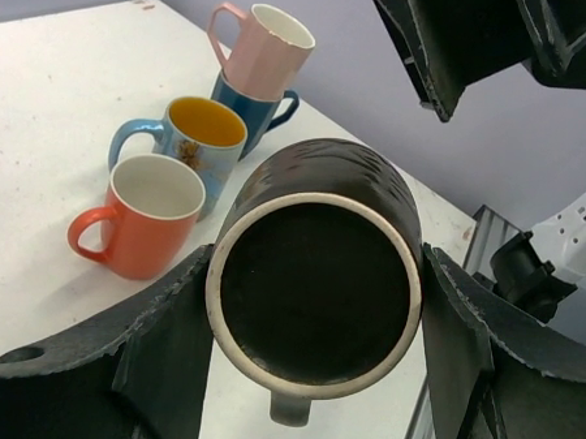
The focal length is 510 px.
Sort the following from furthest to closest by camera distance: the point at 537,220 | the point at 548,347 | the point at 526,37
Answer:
the point at 537,220 → the point at 526,37 → the point at 548,347

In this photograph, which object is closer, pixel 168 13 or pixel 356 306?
pixel 356 306

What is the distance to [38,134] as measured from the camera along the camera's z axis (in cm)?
58.4

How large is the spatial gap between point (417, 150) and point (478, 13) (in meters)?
0.683

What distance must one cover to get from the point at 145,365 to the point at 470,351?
2.18 inches

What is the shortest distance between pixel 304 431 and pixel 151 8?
0.745 metres

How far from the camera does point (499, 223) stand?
2.800 ft

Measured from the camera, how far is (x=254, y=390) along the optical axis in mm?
475

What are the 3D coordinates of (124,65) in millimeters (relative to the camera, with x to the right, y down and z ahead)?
(-239, -219, 739)

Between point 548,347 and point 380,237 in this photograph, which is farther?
point 380,237

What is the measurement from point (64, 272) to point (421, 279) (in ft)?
1.430

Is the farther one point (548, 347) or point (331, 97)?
point (331, 97)

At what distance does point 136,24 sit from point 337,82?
1.138 feet

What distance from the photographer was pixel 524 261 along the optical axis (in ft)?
1.805

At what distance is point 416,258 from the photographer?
0.382 feet

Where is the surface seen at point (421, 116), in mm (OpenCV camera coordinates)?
(223, -179, 859)

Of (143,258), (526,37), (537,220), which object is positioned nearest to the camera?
(526,37)

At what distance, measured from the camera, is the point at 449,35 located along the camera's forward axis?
22.7cm

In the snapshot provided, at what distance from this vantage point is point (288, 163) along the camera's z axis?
0.136 meters

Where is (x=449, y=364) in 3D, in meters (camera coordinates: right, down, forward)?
(0.030, 0.028, 0.097)

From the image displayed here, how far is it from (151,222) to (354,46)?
56.2 cm

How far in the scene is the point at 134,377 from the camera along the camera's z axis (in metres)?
0.087

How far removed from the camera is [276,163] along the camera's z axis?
0.461ft
